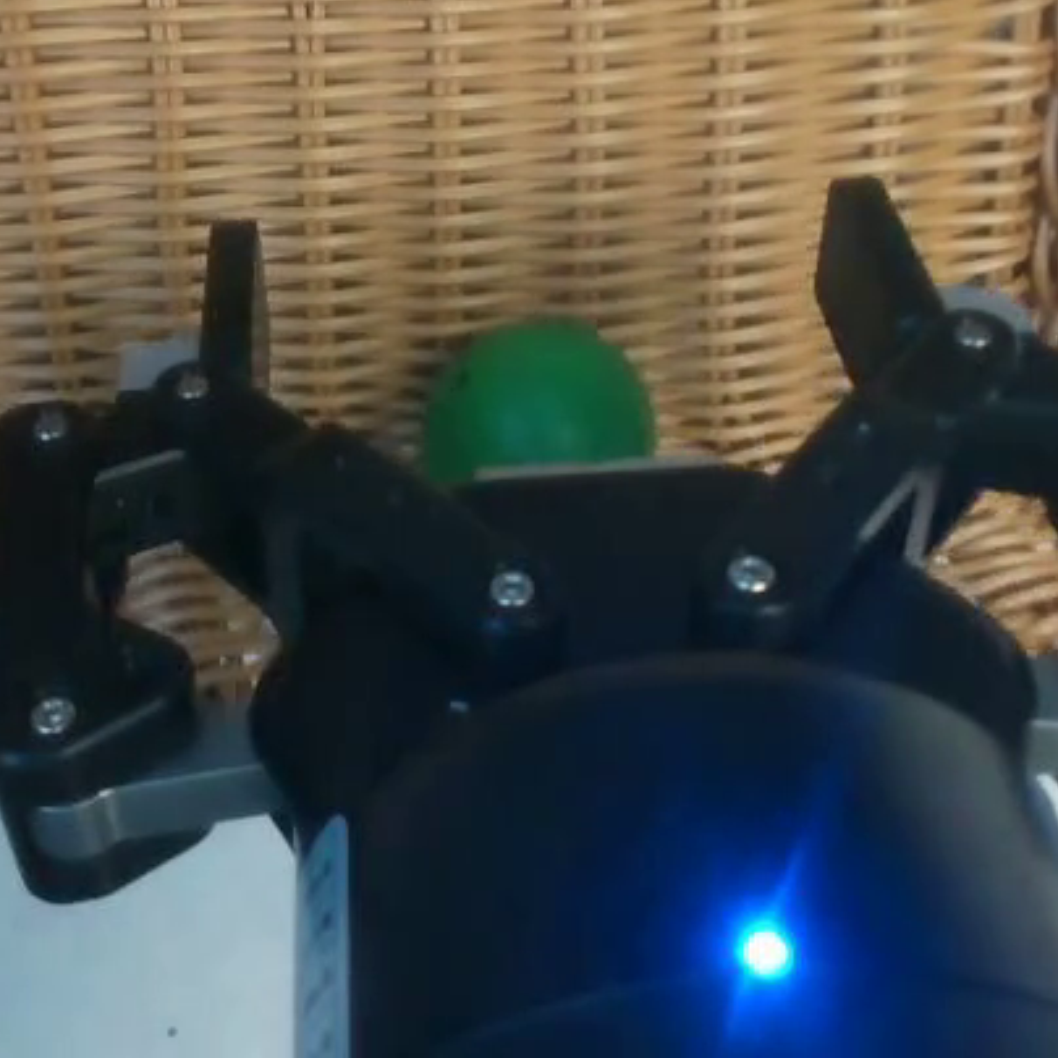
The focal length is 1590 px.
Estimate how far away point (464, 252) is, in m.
0.304
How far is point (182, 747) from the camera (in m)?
0.149
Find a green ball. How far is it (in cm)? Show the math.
Location: (540, 391)
Edges: (427, 412), (640, 380)
Apparent size = √((640 − 427)² + (412 − 380)²) = 215 px
Physical size ≈ 4.0 cm
Distance from the camera = focal length × physical size ÷ apparent size = 1590 × 4.0 ÷ 215 = 29.6 cm
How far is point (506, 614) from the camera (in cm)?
13.3
